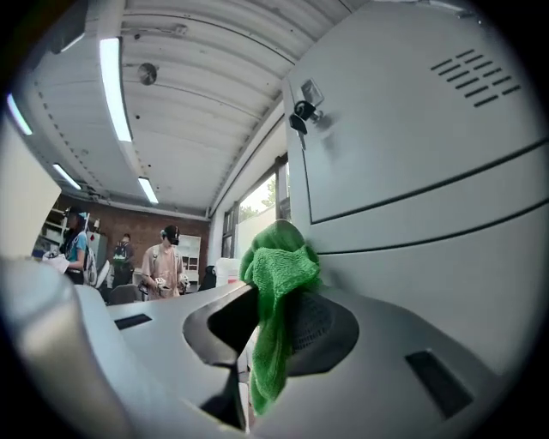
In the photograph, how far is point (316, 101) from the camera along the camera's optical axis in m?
0.156

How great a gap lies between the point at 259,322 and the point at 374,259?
0.102m

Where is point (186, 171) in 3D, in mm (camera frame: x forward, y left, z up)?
(2178, 1728, 900)

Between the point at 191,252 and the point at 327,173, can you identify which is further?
the point at 191,252

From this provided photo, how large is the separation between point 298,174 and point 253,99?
5.196 feet

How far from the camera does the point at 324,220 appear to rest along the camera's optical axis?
124mm

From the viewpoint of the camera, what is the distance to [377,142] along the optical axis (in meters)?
0.085

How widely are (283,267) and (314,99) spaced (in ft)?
0.792

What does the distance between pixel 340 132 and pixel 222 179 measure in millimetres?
2830

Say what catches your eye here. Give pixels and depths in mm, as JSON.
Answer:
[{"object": "key lock", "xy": [300, 111], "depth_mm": 135}, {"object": "green cloth", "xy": [276, 288], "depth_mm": 80}]

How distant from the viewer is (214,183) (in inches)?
107.37

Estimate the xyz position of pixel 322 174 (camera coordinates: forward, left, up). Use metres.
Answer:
(0.133, -0.052, 0.047)

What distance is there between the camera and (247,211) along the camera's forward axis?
2.460 meters

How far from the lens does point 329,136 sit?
0.131 m

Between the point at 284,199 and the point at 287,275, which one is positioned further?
the point at 284,199

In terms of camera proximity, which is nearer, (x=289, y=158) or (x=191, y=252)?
(x=289, y=158)

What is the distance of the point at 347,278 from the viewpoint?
0.303 ft

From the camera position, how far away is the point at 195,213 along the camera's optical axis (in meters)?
3.759
